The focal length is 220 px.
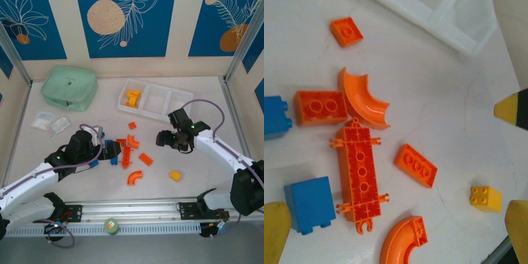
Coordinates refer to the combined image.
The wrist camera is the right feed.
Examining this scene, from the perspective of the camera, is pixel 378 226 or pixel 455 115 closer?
pixel 378 226

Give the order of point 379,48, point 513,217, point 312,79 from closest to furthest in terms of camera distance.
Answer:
point 513,217
point 312,79
point 379,48

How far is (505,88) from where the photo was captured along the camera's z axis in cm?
54.6

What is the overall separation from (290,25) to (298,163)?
15.3cm

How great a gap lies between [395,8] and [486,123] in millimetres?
281

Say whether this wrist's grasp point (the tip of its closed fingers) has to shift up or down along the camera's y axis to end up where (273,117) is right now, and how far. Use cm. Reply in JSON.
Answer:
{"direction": "up", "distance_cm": 4.7}

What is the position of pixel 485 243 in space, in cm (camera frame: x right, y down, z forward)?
(14.8, 18.5, 35.5)

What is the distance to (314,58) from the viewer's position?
24.5 centimetres

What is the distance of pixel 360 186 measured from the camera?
0.733 feet

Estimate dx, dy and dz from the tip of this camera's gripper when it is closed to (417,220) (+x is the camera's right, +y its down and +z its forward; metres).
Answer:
(0.026, 0.073, 0.170)

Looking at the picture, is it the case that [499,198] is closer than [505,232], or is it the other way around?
[499,198]

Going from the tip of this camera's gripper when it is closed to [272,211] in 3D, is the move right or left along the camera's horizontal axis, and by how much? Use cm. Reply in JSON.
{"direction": "left", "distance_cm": 4.9}

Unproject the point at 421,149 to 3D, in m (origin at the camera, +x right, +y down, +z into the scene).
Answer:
(0.036, 0.026, 0.315)

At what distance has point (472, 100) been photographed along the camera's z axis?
0.433 m

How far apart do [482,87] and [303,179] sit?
16.04 inches

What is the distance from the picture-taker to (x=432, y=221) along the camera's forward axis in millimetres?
296

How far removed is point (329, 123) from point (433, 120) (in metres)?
0.176

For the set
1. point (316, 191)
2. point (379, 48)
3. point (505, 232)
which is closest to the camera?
point (316, 191)

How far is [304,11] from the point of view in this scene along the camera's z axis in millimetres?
251

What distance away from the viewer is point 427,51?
38.1 cm

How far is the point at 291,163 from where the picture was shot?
0.206 metres

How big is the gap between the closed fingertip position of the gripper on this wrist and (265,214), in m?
0.051

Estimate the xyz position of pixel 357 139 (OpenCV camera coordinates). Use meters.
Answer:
(-0.041, 0.008, 0.230)

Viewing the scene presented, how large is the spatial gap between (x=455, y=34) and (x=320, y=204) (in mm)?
343

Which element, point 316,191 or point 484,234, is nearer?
point 316,191

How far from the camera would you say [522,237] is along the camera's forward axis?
0.082 metres

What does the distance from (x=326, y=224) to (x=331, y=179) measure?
50mm
